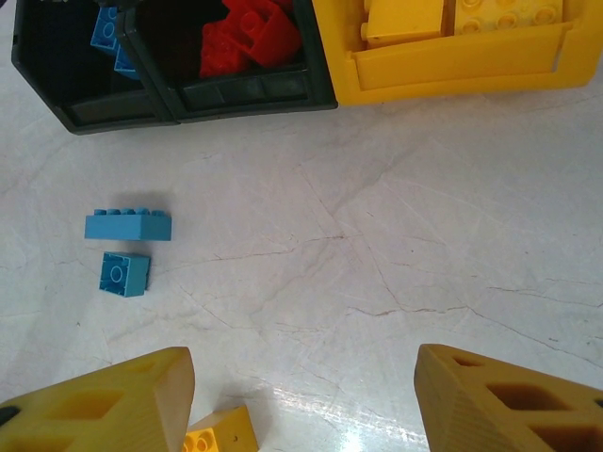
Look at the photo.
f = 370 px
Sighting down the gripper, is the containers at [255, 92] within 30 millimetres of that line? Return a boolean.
False
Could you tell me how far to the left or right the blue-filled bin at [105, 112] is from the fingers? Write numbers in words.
One hundred fifty-five millimetres to the left
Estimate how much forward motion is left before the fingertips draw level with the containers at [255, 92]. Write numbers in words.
One hundred seventy-three millimetres
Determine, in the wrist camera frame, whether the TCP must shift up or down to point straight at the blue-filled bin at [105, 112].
Up
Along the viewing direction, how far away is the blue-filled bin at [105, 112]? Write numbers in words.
Two hundred ninety-two millimetres
